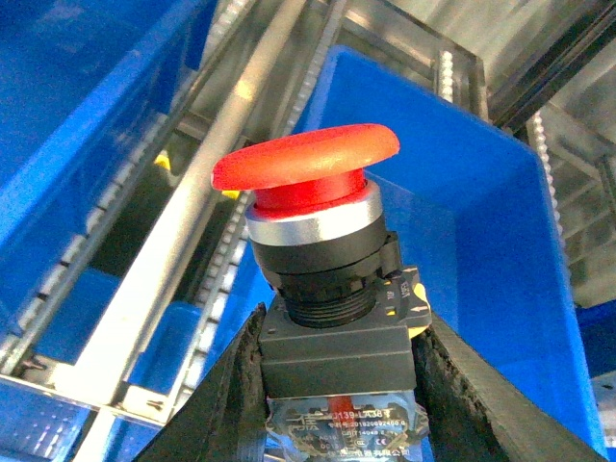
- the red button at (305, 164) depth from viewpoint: 67 mm
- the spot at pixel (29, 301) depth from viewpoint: 349 mm
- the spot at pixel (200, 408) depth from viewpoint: 68 mm
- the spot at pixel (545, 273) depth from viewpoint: 465 mm
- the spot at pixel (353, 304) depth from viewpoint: 78 mm
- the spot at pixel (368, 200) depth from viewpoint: 75 mm
